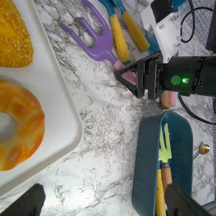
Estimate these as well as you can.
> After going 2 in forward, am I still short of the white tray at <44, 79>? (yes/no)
yes
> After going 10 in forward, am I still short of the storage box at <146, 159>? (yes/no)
no
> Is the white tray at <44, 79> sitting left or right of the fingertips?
left
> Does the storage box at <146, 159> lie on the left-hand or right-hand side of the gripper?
right
